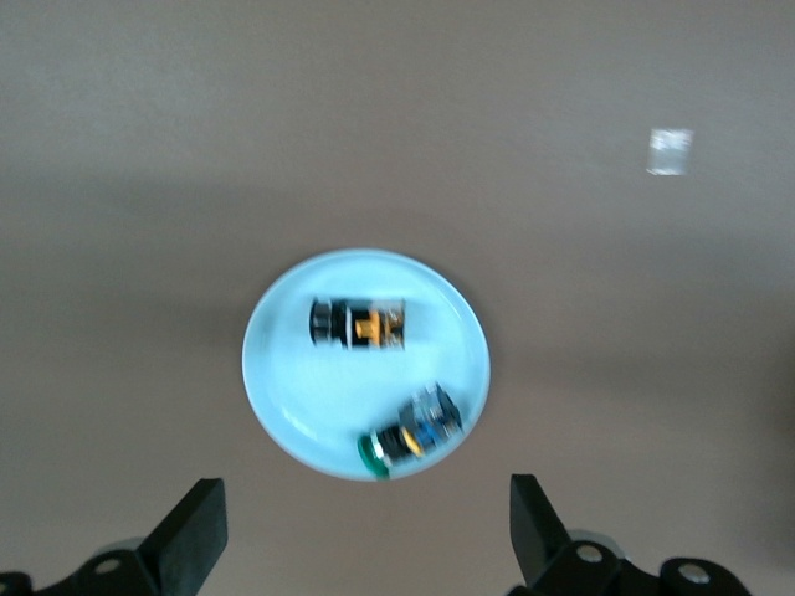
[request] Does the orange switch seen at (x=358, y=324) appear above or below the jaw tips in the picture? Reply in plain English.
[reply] In the picture, the orange switch seen at (x=358, y=324) is above the jaw tips.
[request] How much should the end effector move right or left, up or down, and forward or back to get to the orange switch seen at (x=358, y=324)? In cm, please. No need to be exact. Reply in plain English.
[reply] Looks like 2 centimetres to the left, 3 centimetres up and 17 centimetres forward.
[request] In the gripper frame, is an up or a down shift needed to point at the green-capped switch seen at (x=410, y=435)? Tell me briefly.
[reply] It's down in the gripper's frame.
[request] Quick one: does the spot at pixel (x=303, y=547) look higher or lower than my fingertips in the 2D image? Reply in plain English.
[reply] The spot at pixel (x=303, y=547) is lower in the 2D image.
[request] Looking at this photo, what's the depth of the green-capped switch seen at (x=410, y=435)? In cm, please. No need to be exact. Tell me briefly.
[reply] It's about 36 centimetres away.
